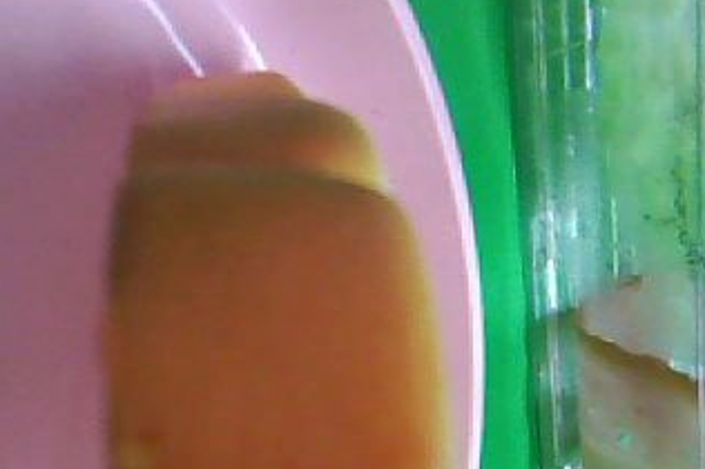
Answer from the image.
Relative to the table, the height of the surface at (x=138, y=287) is 9.0cm.
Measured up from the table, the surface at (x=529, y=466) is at 0.0cm.
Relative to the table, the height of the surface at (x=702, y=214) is 4.5cm.
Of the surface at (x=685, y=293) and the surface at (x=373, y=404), the surface at (x=373, y=404) is higher.
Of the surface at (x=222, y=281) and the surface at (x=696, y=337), the surface at (x=696, y=337) is lower.
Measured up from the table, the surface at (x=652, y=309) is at 3.2cm.
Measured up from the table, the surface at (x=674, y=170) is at 3.8cm.
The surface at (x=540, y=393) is 0.0cm above the table.
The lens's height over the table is 14.0cm.
